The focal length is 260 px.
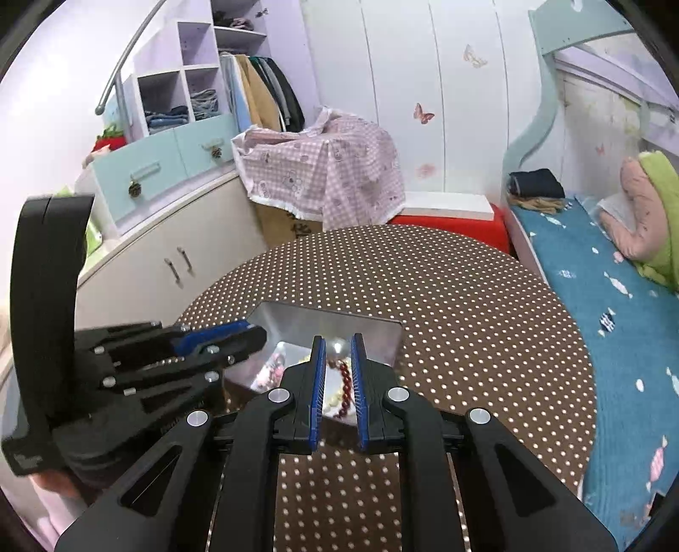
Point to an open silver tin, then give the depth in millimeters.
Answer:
(382,335), 223 millimeters

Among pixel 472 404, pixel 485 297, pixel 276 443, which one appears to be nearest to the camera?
pixel 276 443

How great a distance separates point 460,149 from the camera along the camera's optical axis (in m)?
1.311

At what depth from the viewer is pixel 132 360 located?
0.395 ft

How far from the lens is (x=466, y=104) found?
111.6cm

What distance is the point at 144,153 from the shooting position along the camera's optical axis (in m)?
0.692

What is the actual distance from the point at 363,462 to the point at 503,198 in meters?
1.678

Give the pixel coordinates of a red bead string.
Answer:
[347, 377]

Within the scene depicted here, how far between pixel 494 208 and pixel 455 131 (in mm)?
528

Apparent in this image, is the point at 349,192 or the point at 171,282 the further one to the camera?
the point at 349,192

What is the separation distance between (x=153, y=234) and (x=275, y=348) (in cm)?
74.2

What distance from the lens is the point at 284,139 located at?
1128 millimetres

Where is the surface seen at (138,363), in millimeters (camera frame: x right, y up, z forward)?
(-122, -50, 124)

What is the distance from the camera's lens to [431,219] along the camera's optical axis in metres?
1.321

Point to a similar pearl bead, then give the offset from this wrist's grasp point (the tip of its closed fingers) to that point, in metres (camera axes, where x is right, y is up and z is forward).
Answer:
(338, 347), offset (0.003, -0.029, 0.130)

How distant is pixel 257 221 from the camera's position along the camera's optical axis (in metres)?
1.228

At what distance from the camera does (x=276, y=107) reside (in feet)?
3.849

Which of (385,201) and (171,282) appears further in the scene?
(385,201)

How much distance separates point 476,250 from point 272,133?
1.087m

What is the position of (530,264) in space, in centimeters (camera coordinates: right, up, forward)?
(82.8, 7.6, 88.4)
